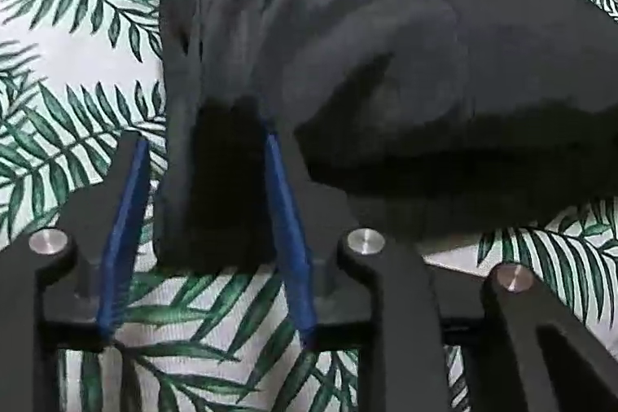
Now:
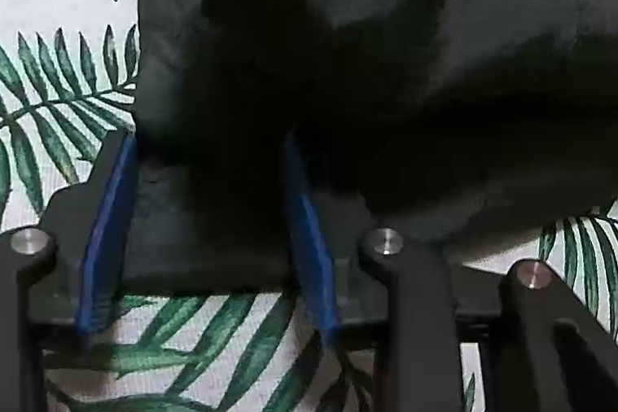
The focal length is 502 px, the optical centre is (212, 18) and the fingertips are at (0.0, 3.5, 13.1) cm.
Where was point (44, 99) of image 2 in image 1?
[91, 132]
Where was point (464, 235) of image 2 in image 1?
[432, 235]
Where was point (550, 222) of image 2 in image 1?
[491, 231]
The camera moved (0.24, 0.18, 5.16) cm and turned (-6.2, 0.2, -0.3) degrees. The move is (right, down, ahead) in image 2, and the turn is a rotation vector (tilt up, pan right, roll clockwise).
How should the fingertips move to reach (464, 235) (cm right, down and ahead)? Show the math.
In image 1: (432, 235)
Lens distortion: too large to triangulate
Depth ≈ 11.4 cm
Right of the camera ≈ 6.8 cm
Down from the camera ≈ 5.9 cm
Offset = (right, down, depth) - fingertips = (6.8, 5.9, 11.4) - (0.0, 3.5, 13.1) = (6.8, 2.4, -1.7) cm
If I closed now, would that point be between the fingertips? no
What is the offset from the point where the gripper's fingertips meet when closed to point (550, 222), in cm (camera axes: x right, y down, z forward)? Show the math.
In image 1: (491, 231)
Lens distortion: too large to triangulate
Depth ≈ 12.4 cm
Right of the camera ≈ 10.9 cm
Down from the camera ≈ 6.6 cm
Offset = (right, down, depth) - fingertips = (10.9, 6.6, 12.4) - (0.0, 3.5, 13.1) = (10.9, 3.1, -0.7) cm
If I closed now, would that point be between the fingertips? no
